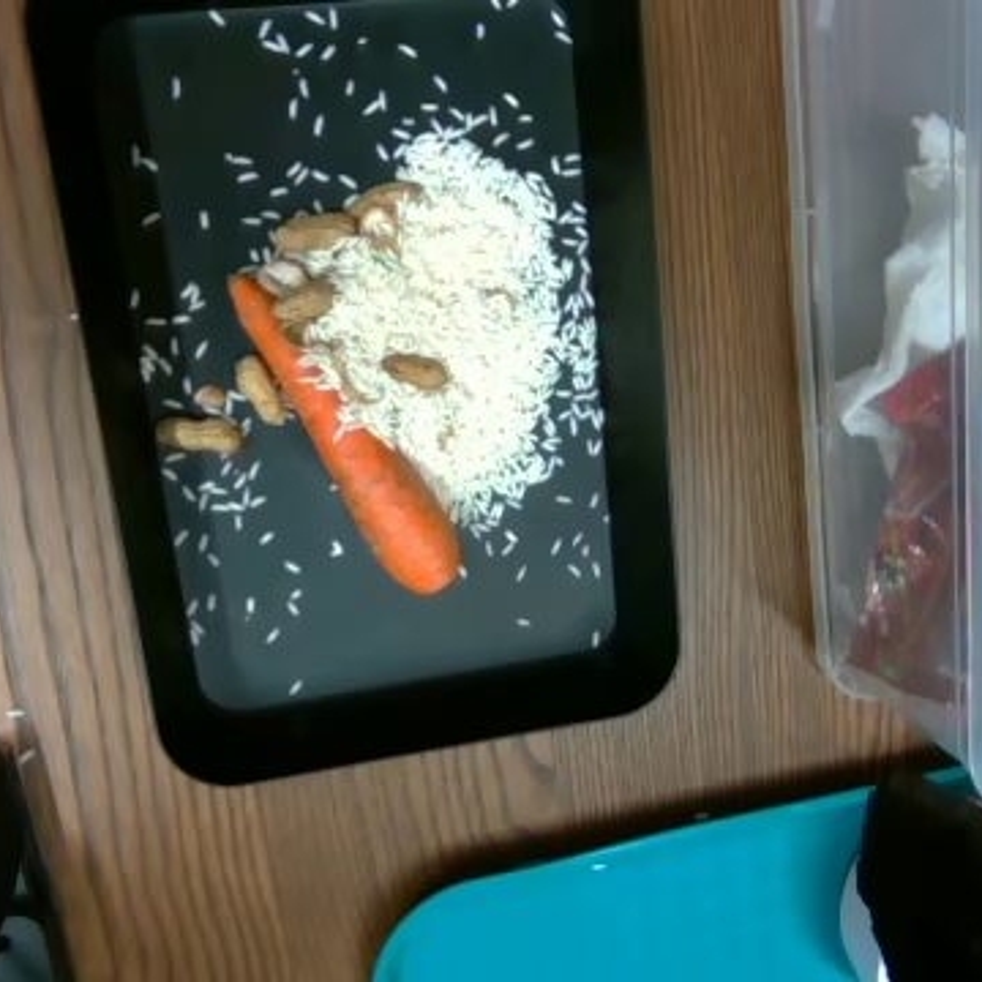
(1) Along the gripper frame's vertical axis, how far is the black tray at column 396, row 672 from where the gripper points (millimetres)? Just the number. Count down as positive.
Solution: 142
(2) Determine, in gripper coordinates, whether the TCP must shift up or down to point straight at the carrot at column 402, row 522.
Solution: down
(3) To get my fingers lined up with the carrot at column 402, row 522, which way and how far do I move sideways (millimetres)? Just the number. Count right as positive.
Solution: -15
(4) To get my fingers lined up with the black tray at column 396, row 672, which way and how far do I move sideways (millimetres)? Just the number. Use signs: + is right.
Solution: -19
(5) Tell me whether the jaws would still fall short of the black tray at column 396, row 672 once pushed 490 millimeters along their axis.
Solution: No.
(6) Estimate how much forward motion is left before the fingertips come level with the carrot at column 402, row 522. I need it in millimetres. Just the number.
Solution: 204
